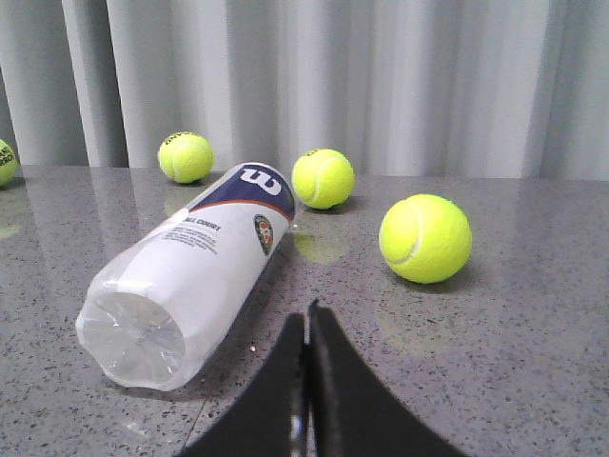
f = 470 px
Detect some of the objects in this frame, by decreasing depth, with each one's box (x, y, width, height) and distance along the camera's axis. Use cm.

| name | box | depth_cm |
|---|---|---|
| yellow tennis ball | [158, 131, 57, 53] | 57.7 |
| yellow tennis ball | [292, 149, 63, 60] | 48.0 |
| yellow tennis ball | [379, 194, 93, 90] | 32.5 |
| white cylindrical bottle | [76, 163, 218, 227] | 22.8 |

